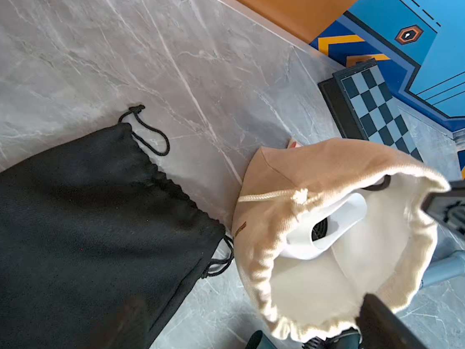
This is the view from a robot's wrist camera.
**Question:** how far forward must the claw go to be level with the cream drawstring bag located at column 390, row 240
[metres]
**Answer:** approximately 0.117m

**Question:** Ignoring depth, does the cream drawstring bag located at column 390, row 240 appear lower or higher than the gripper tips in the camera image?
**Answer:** higher

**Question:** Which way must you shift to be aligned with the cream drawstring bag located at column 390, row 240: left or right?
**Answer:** right

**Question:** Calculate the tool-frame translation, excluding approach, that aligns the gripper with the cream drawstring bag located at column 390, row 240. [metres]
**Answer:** right: 0.114m, down: 0.081m

